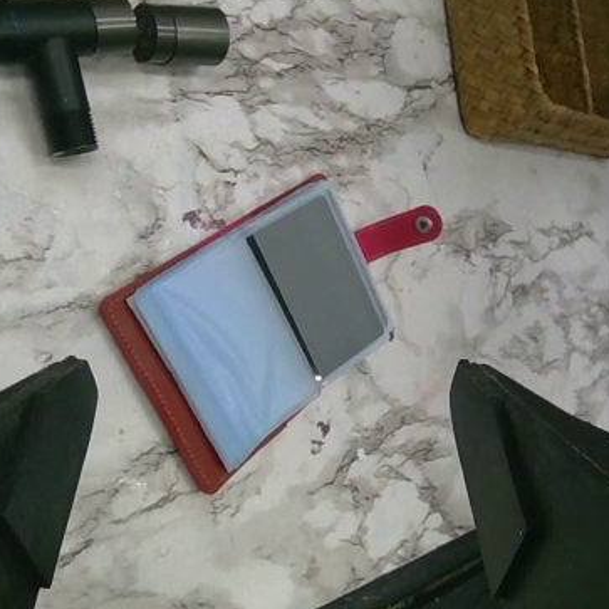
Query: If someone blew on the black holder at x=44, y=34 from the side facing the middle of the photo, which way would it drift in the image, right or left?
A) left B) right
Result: A
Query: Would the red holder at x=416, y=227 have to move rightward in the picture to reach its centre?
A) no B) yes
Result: A
